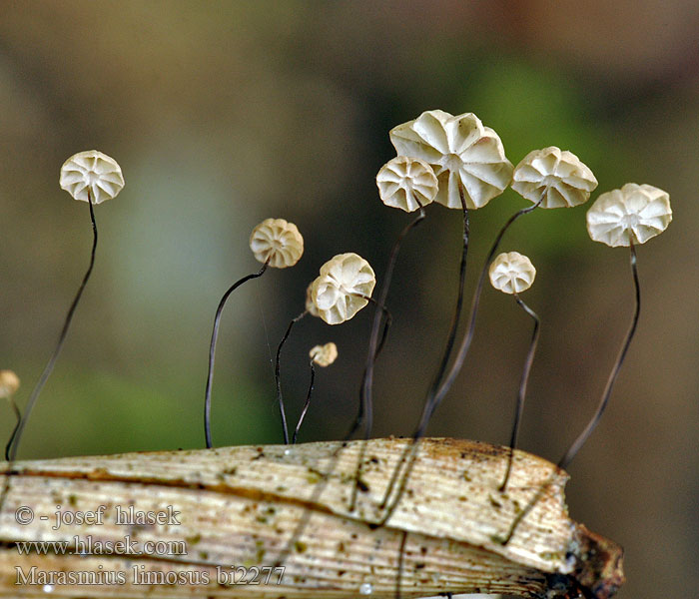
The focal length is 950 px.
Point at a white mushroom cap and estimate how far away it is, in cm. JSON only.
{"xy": [456, 156], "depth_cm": 4.2}
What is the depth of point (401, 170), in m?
0.04
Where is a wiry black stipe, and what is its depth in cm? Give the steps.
Location: (456, 366)
Endpoints: (384, 519), (543, 193)
Size in the image = sqrt((543 - 384)^2 + (519 - 193)^2) = 363 px
Real size: about 1.6 cm
Depth = focal length * real size / size in the image = 950 * 1.6 / 363 = 4.2 cm
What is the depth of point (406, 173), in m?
0.04
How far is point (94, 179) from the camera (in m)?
0.04
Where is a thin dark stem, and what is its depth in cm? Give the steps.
Location: (441, 365)
Endpoints: (387, 515), (462, 186)
Size in the image = sqrt((462 - 387)^2 + (515 - 186)^2) = 337 px
Real size: about 1.4 cm
Depth = focal length * real size / size in the image = 950 * 1.4 / 337 = 3.9 cm
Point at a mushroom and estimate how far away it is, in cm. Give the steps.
Location: (89, 189)
Endpoints: (11, 458), (101, 153)
Size in the image = sqrt((101 - 11)^2 + (458 - 153)^2) = 318 px
Real size: about 1.5 cm
Depth = focal length * real size / size in the image = 950 * 1.5 / 318 = 4.5 cm
